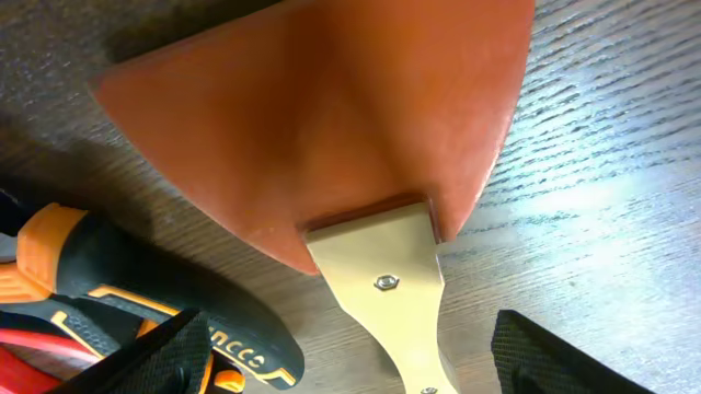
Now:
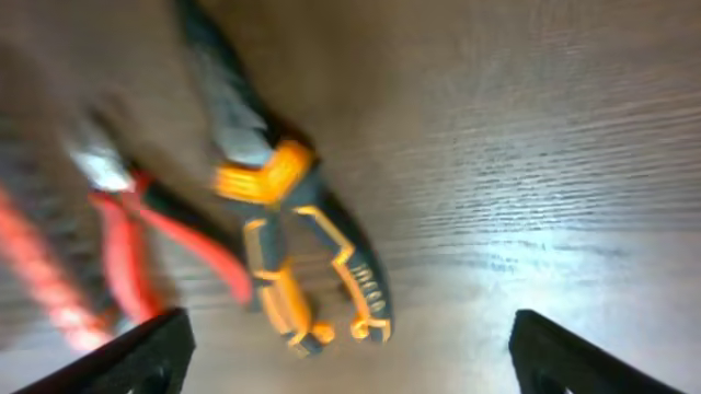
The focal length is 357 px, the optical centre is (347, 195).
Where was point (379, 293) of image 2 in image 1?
[251, 350]
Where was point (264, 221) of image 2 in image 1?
[65, 312]
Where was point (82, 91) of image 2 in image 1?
out of view
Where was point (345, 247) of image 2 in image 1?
hidden
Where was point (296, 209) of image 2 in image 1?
[86, 294]
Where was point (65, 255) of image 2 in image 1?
out of view
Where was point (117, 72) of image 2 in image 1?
out of view
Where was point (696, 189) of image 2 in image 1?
[644, 111]
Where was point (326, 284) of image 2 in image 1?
hidden
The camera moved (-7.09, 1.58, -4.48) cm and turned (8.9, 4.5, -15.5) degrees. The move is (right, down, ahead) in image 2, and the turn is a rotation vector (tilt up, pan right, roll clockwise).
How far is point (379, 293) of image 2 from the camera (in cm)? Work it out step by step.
In image 1: (251, 350)
Lens distortion: small
Corrected for the turn = (251, 350) rotated by (-8.9, -4.5, 15.5) degrees = (161, 387)
Disparity in x = 161 - 379 = -218 px
Pixels from centre = 161 - 347 = -186 px
Depth = (focal length · move right - pixels from centre · move ahead) / disparity = (357 · (-7.09) - (-186) · (-4.48)) / (-218) = (-2531.13 - 833.28) / (-218) = -3364.41 / (-218) = 15.4 cm
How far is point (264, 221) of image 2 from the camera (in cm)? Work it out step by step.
In image 1: (65, 312)
Lens distortion: small
Corrected for the turn = (65, 312) rotated by (-8.9, -4.5, 15.5) degrees = (-32, 291)
Disparity in x = -32 - 264 = -296 px
Pixels from centre = -32 - 347 = -379 px
Depth = (focal length · move right - pixels from centre · move ahead) / disparity = (357 · (-7.09) - (-379) · (-4.48)) / (-296) = (-2531.13 - 1697.92) / (-296) = -4229.05 / (-296) = 14.3 cm
